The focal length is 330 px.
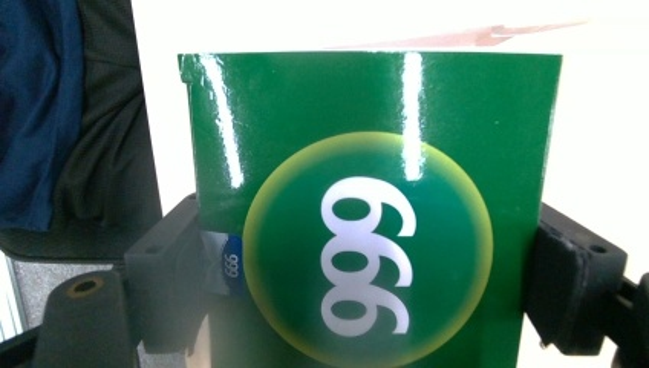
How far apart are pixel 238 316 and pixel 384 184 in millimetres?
46

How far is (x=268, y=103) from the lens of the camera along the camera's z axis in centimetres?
6.8

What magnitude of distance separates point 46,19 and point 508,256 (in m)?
0.391

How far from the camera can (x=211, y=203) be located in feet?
0.239

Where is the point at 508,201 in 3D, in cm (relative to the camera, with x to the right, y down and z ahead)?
(4.0, 0.4, 7.2)

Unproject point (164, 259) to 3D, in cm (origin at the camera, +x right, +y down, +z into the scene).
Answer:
(-3.1, 1.5, 6.5)

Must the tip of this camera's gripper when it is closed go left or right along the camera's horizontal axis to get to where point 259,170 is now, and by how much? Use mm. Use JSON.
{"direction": "left", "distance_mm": 23}

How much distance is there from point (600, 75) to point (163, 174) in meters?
0.348

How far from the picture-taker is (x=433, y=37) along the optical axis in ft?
0.822

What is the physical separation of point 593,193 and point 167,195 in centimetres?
34.2

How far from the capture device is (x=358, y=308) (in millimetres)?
76

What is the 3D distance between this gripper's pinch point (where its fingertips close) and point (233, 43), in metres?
0.198

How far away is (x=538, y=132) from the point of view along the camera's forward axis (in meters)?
0.068

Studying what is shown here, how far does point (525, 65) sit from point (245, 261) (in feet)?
0.233

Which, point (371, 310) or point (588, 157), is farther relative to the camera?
point (588, 157)

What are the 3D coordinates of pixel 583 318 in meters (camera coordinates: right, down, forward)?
(0.052, 0.027, 0.066)

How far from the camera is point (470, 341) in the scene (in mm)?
79

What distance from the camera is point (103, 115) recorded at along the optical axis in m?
0.317

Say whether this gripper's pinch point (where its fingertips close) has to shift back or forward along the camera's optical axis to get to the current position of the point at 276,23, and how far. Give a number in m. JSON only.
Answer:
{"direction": "forward", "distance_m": 0.138}

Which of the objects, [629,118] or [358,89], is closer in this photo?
[358,89]

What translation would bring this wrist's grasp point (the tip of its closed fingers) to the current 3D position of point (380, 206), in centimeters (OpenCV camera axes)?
(0.3, -0.2, -4.1)

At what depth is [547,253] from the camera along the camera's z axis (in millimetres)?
72

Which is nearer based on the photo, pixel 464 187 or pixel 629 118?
pixel 464 187

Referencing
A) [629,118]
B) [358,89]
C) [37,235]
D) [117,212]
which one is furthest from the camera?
[37,235]

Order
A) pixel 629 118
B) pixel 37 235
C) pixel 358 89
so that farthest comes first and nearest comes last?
pixel 37 235 → pixel 629 118 → pixel 358 89

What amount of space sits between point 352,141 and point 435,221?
0.98 inches

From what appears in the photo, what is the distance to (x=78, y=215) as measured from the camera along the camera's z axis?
347 millimetres
